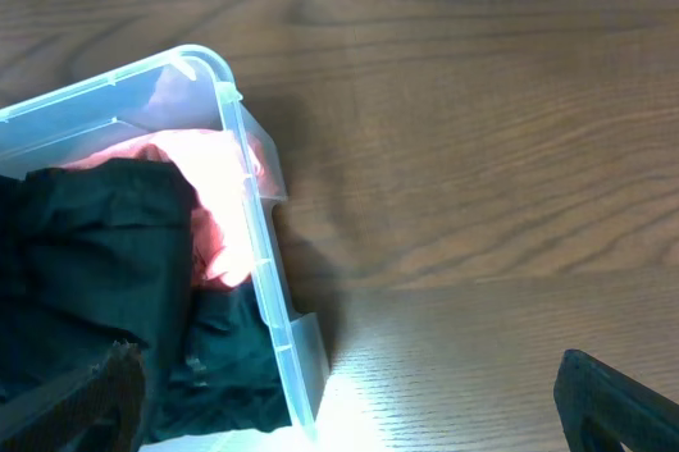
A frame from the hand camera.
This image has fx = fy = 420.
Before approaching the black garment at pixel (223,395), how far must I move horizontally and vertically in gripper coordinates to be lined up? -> 9.5 cm to the left and 17.0 cm down
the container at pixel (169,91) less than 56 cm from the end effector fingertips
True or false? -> true
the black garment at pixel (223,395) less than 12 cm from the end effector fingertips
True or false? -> false
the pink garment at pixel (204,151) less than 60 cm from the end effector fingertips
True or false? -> true
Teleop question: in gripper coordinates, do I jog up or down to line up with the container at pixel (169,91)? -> up
